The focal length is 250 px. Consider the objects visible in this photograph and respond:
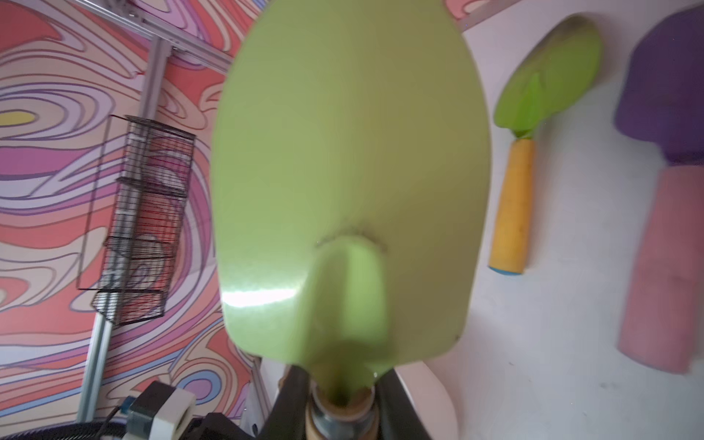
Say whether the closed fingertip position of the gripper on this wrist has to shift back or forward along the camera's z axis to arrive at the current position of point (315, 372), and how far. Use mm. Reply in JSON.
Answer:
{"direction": "back", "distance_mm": 21}

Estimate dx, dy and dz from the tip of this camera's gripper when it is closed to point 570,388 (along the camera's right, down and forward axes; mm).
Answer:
(159, 58, 74)

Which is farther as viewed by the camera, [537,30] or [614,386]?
[537,30]

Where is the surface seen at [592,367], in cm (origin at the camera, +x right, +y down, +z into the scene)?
(16.7, 9.1, 16.2)

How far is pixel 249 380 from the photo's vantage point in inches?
29.87

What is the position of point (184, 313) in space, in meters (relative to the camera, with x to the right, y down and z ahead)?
(-0.411, 0.232, 0.651)

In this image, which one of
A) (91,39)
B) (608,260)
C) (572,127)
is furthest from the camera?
(91,39)

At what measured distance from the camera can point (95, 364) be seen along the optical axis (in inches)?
22.17

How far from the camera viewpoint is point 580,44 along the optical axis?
0.610 feet

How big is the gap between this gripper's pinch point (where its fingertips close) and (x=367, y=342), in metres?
0.030

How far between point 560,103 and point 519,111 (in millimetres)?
27

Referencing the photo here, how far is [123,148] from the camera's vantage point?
0.534 meters

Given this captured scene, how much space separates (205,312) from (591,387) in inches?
29.70

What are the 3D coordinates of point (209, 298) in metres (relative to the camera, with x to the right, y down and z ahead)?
(-0.357, 0.202, 0.677)

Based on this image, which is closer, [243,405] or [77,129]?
[77,129]

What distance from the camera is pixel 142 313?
0.594 m

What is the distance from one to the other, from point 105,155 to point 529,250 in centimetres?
74.7

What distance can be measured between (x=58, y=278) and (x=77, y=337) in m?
0.132

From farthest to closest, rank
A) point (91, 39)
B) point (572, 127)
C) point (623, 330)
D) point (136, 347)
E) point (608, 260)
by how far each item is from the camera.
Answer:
point (136, 347)
point (91, 39)
point (572, 127)
point (608, 260)
point (623, 330)

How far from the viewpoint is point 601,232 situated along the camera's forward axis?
170mm

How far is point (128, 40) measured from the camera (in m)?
0.519

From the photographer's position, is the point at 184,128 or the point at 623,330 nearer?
the point at 623,330

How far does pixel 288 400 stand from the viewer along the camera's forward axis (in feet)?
0.222

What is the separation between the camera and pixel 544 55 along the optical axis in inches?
8.09

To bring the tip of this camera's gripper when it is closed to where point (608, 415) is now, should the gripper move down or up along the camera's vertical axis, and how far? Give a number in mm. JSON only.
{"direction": "down", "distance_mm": 63}

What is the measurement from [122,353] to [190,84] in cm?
62.7

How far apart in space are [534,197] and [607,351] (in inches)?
4.29
